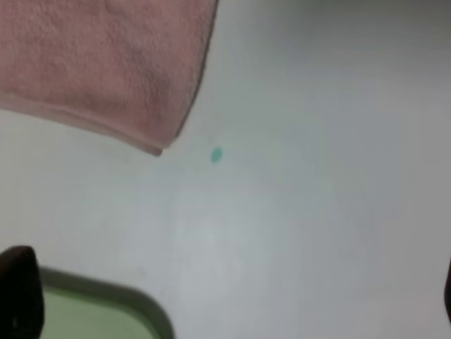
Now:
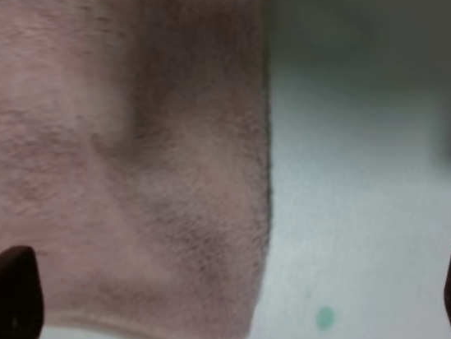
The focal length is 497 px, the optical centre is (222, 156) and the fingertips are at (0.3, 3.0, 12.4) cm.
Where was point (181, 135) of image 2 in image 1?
[160, 10]
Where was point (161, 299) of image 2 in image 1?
[123, 105]
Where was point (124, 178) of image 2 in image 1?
[118, 28]
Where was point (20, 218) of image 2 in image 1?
[46, 36]
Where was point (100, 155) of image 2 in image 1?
[107, 11]
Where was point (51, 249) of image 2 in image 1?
[59, 64]
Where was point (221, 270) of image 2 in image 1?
[163, 98]
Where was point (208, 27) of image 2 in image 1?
out of view
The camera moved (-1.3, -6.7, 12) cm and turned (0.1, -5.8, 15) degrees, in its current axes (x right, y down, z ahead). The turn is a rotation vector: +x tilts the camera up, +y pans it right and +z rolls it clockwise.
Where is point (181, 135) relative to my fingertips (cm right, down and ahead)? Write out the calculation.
In image 1: (160, 10)
Lens distortion: small
With the camera's turn undone = (160, 10) rotated by (-0.1, 5.8, -15) degrees = (175, 27)
Parallax in y = 27 - 135 = -108 px
Pixels from centre = 27 - 156 = -129 px
Depth = (focal length · move down - pixels from centre · move ahead) / parallax = (497 · (-6.7) - (-129) · 12) / (-108) = (-3329.9 - (-1548)) / (-108) = -1781.9 / (-108) = 16.5 cm
Right of the camera = (x - centre x) · depth / focal length = (181 - 222) · 16.5 / 497 = -1.4 cm
Down from the camera = (y - centre y) · depth / focal length = (135 - 156) · 16.5 / 497 = -0.7 cm
Offset = (right, down, depth) - fingertips = (-1.4, -0.7, 16.5) - (0.3, 3.0, 12.4) = (-1.7, -3.7, 4.1) cm
Is that point where the fingertips would close? no
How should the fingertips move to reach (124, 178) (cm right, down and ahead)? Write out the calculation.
In image 1: (118, 28)
Lens distortion: small
With the camera's turn undone = (118, 28) rotated by (-0.1, 5.8, -15) degrees = (140, 56)
Parallax in y = 56 - 178 = -122 px
Pixels from centre = 56 - 156 = -100 px
Depth = (focal length · move down - pixels from centre · move ahead) / parallax = (497 · (-6.7) - (-100) · 12) / (-122) = (-3329.9 - (-1200)) / (-122) = -2129.9 / (-122) = 17.5 cm
Right of the camera = (x - centre x) · depth / focal length = (124 - 222) · 17.5 / 497 = -3.5 cm
Down from the camera = (y - centre y) · depth / focal length = (178 - 156) · 17.5 / 497 = 0.8 cm
Offset = (right, down, depth) - fingertips = (-3.5, 0.8, 17.5) - (0.3, 3.0, 12.4) = (-3.8, -2.2, 5.1) cm
Is that point where the fingertips would close? no
